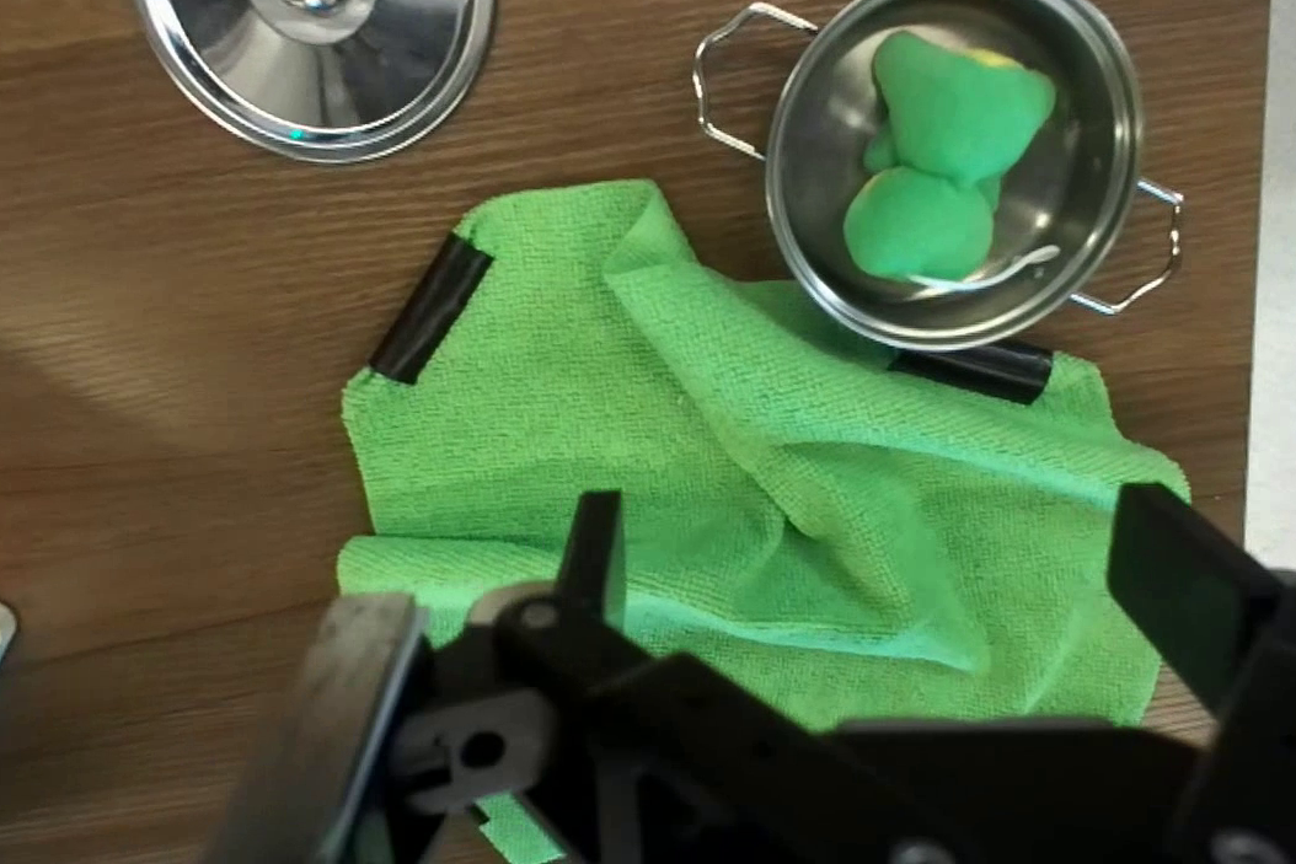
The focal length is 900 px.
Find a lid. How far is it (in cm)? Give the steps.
Position in the image: (322, 63)
Opposite edges: (167, 71), (477, 71)
Size in the image = 477 - 167 = 310 px
Physical size ≈ 8.7 cm
Distance from the camera = focal length * physical size / size in the image = 900 * 8.7 / 310 = 25.3 cm
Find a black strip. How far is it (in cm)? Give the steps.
Position in the image: (459, 266)
Opposite edges: (389, 377), (471, 246)
Size in the image = sqrt((471 - 389)^2 + (377 - 246)^2) = 155 px
Physical size ≈ 4.9 cm
Distance from the camera = focal length * physical size / size in the image = 900 * 4.9 / 155 = 28.5 cm
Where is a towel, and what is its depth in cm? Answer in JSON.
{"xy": [869, 509], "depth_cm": 30.1}
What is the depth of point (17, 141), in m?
0.264
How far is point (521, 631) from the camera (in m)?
0.110
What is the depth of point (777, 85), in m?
0.269
